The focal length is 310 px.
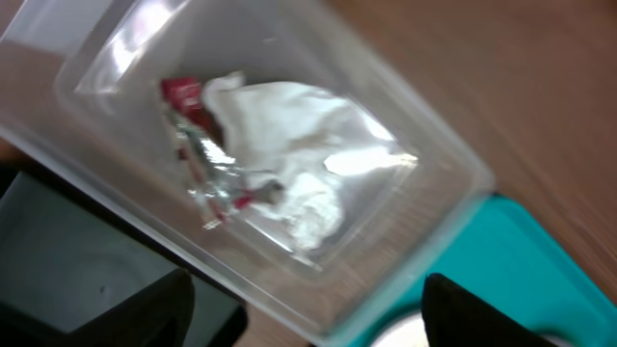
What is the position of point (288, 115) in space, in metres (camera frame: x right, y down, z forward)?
(-0.018, -0.052, 0.278)

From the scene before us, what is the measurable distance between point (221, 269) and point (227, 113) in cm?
17.0

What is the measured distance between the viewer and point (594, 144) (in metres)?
0.34

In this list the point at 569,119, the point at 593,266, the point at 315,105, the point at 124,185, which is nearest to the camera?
the point at 315,105

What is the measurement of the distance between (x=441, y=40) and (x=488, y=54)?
5.2cm

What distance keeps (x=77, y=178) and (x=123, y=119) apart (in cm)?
7.6

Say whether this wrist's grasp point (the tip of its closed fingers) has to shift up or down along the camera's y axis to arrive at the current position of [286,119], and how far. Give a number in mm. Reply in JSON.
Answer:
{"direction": "up", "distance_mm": 83}

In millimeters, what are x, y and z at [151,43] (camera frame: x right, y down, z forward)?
(-142, -118, 281)

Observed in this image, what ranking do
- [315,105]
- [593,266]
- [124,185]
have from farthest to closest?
[593,266]
[124,185]
[315,105]

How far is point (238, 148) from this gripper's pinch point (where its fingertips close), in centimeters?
19.2

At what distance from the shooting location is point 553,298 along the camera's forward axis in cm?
37.3

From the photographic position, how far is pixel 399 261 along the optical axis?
34.7cm

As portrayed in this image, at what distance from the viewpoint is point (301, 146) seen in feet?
0.93

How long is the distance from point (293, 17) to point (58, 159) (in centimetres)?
26.0

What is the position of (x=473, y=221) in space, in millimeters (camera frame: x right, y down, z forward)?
(181, 51, 342)

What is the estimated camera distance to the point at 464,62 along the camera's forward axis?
0.31 metres

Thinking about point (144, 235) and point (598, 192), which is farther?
point (598, 192)

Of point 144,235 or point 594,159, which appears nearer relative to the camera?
point 144,235

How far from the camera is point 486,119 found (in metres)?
0.32

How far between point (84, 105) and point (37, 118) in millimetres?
45

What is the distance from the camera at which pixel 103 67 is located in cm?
28.1

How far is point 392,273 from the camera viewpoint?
0.35 metres

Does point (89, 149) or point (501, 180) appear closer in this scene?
point (89, 149)

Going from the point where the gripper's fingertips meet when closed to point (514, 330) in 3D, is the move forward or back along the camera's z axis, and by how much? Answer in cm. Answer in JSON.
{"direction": "back", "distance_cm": 3.4}

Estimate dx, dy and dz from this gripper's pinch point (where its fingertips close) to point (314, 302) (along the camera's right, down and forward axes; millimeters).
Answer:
(7, 109, 254)

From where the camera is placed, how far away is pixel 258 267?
0.34m

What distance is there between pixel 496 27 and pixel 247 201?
29.6cm
